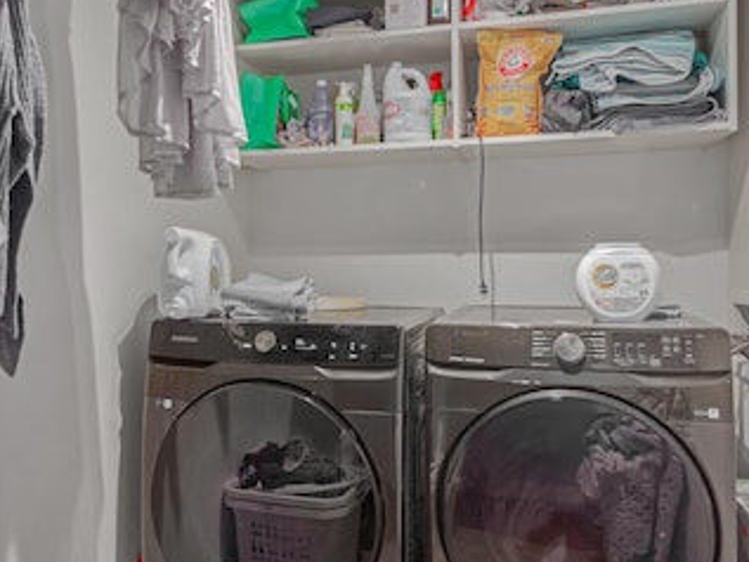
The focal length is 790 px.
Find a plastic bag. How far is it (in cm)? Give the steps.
Location: (511, 79)
Edge pixels: (499, 135), (525, 29)
Size in the image = sqrt((525 - 499)^2 + (135 - 29)^2) = 109 px
Physical size: about 31.7 cm
Distance = focal length * physical size / size in the image = 790 * 31.7 / 109 = 229.8 cm
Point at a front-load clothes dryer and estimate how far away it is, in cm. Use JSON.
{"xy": [580, 520], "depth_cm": 175.7}
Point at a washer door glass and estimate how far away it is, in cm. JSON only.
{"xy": [577, 523], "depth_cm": 175.9}
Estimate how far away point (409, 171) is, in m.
2.660
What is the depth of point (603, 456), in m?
1.745
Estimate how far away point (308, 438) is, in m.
1.886
